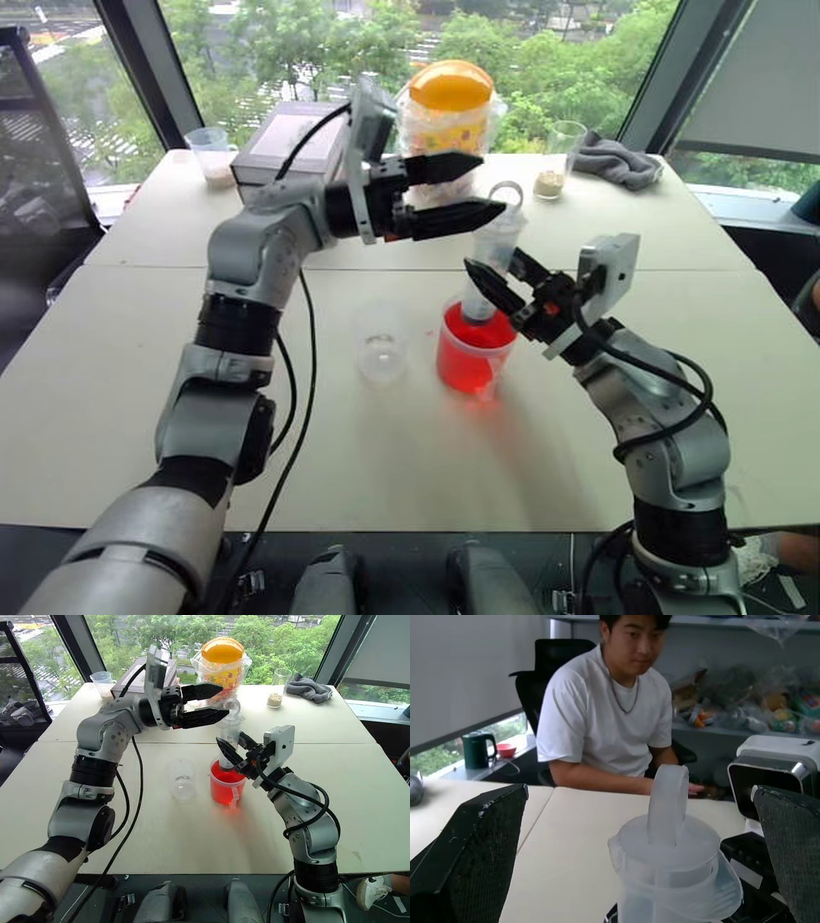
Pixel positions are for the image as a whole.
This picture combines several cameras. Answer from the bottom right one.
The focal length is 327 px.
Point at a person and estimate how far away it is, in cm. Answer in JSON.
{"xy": [609, 712], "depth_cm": 89.1}
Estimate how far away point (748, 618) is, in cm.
134.1
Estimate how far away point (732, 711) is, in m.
1.529
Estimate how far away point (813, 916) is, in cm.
7.5
